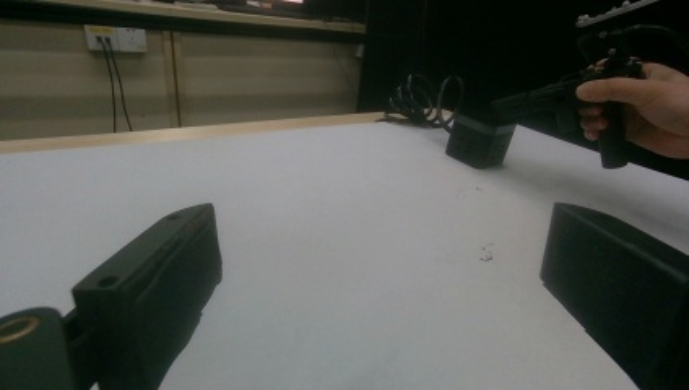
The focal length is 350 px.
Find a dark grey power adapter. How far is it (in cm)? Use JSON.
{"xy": [480, 142], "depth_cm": 42.6}
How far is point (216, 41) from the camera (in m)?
1.425
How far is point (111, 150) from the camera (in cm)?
35.1
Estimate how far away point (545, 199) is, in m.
0.386
